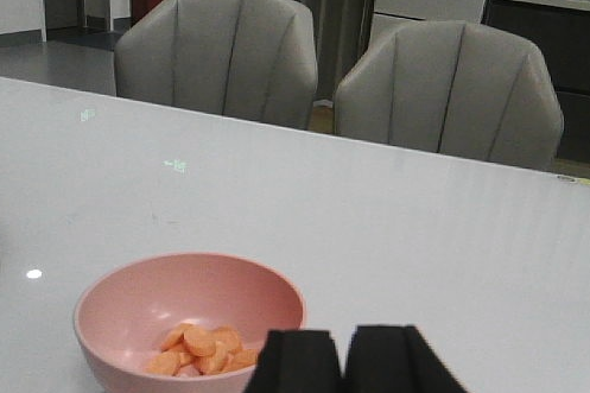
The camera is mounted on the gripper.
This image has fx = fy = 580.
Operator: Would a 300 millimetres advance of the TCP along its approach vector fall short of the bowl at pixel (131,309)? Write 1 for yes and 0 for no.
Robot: 0
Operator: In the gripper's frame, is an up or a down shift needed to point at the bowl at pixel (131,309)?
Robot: down
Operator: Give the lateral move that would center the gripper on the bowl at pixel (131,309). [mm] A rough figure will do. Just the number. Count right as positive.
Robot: -134
